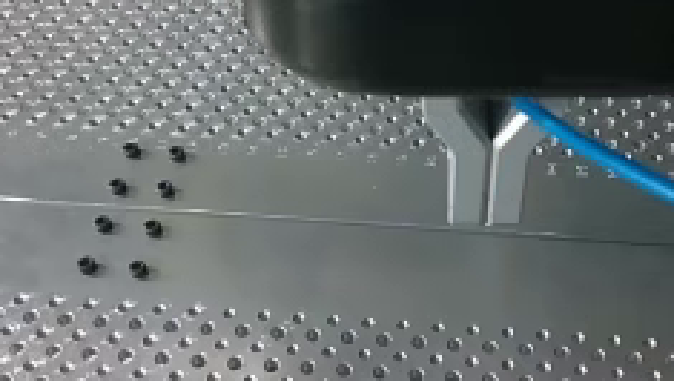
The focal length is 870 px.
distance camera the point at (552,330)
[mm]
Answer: It's roughly 489mm from the lens.
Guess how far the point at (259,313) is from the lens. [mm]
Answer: I'd estimate 509mm.
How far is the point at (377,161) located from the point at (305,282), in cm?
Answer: I'd say 10.2cm.
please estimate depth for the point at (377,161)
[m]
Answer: The camera is 0.575m from the point at (377,161).
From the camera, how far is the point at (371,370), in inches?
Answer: The depth is 18.9in.
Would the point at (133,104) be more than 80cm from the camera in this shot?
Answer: Nope
